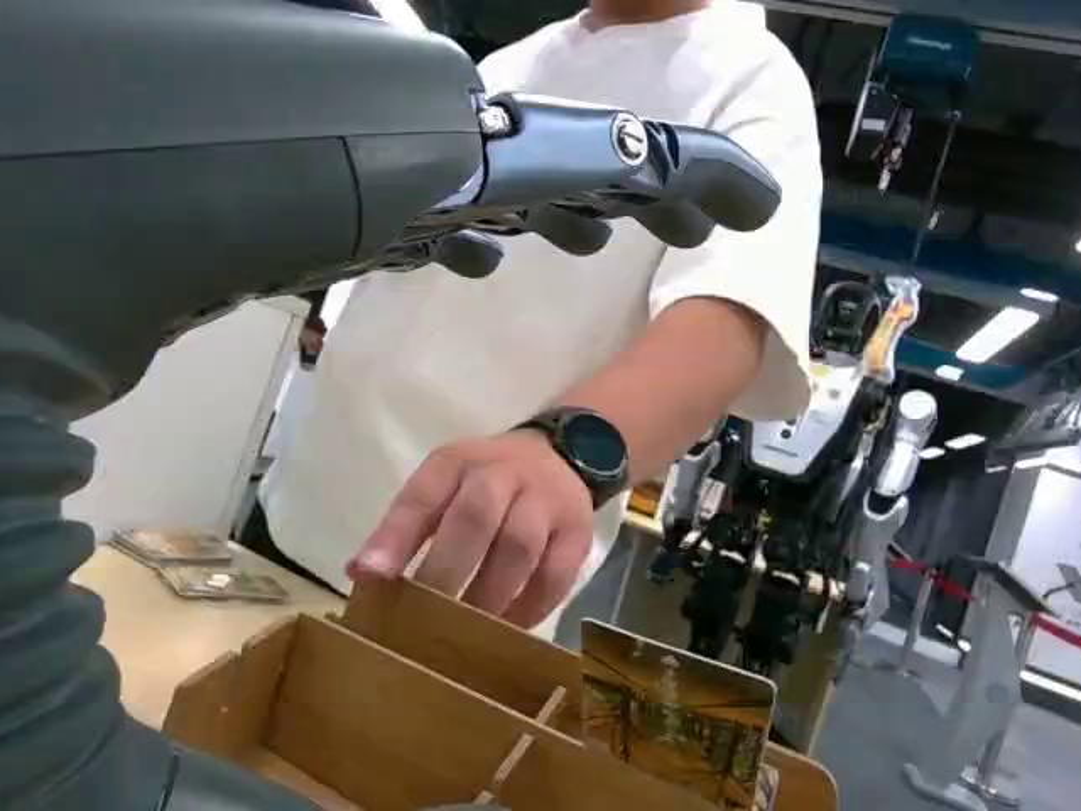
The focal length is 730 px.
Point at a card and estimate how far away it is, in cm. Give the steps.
Position in the image: (676, 710)
Opposite edges: (585, 689), (763, 749)
Span in the image = √((763 - 585)² + (749 - 689)²) = 188 px
Physical span ≈ 5.1 cm
Depth = focal length × physical span / span in the image = 730 × 5.1 / 188 = 19.8 cm
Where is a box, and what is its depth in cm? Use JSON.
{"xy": [397, 708], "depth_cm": 24.5}
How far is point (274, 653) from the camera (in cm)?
25.2
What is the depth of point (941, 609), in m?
5.300
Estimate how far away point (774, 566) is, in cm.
200.7
